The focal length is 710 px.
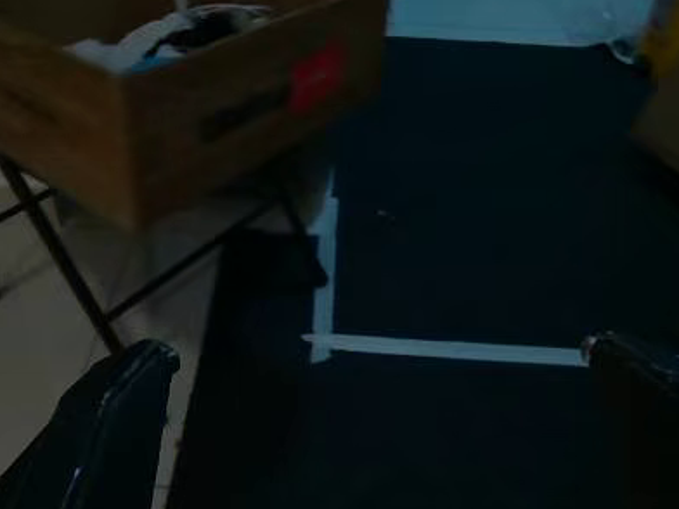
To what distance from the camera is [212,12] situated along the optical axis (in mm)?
851

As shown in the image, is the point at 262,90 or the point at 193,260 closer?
the point at 262,90

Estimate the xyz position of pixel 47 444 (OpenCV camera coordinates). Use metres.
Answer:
(-0.033, 0.021, 0.079)

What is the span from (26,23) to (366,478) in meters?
0.724

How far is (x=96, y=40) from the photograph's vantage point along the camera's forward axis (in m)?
0.870

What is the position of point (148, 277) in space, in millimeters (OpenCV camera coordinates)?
(-337, 41, 1251)

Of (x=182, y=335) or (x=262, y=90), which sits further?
(x=182, y=335)

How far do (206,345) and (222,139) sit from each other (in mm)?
456

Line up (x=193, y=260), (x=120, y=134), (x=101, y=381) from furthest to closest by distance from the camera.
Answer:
(x=193, y=260) > (x=120, y=134) > (x=101, y=381)

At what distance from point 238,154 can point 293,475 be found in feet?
1.433

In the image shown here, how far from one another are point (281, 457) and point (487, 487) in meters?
0.282

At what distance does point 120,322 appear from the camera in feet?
3.837

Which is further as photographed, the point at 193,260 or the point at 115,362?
the point at 193,260

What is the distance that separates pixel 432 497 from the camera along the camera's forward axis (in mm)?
939

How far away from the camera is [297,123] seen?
0.884 m

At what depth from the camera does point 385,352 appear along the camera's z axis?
3.726ft

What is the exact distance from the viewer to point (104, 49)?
86.4 centimetres

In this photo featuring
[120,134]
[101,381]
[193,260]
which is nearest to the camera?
[101,381]

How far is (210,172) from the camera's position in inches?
31.08

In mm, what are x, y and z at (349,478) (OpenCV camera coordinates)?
(12, 302, 953)

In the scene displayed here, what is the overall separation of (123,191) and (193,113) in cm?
10.5

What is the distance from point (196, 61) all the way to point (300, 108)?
0.200 meters

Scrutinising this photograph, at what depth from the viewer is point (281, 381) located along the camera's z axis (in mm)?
1078
